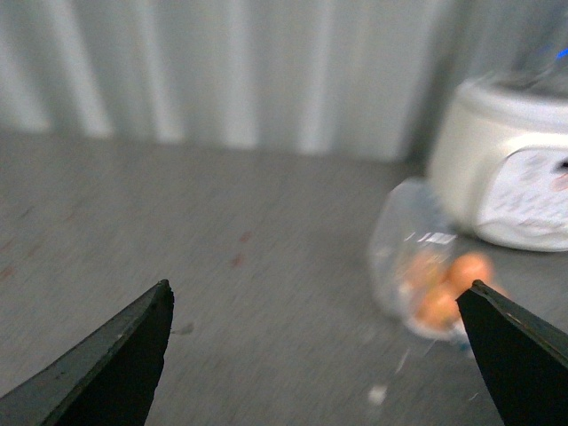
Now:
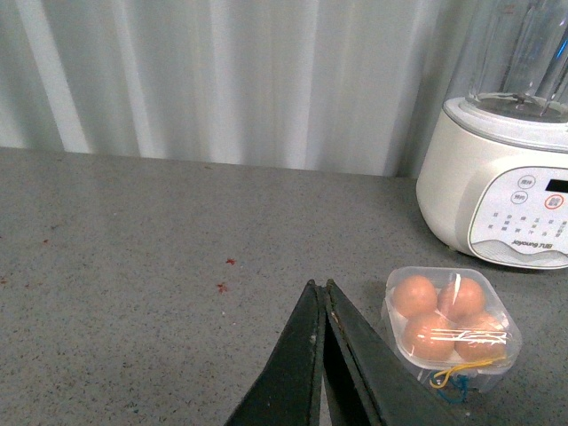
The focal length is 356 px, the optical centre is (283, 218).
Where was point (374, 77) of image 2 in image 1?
[388, 60]
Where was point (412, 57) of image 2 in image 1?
[427, 39]
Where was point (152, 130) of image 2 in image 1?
[169, 114]
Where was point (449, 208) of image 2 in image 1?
[459, 189]
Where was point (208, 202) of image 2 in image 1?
[223, 183]
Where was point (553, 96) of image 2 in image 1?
[566, 78]
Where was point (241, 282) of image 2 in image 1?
[255, 258]
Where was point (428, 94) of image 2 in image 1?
[442, 77]
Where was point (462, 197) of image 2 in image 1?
[472, 178]
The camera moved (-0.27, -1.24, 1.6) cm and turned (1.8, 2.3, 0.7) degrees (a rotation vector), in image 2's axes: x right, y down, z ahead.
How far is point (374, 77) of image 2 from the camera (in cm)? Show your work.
In image 1: (388, 60)
Lens distortion: small
Corrected for the turn = (388, 60) rotated by (-1.8, -2.3, -0.7) degrees = (370, 74)
Parallax in x = 370 − 374 = -4 px, too small to triangulate
Estimated depth ≈ 60.1 cm
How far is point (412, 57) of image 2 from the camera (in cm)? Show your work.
In image 1: (427, 39)
Lens distortion: small
Corrected for the turn = (427, 39) rotated by (-1.8, -2.3, -0.7) degrees = (407, 54)
Parallax in x = 407 − 412 = -5 px, too small to triangulate
Estimated depth ≈ 57.6 cm
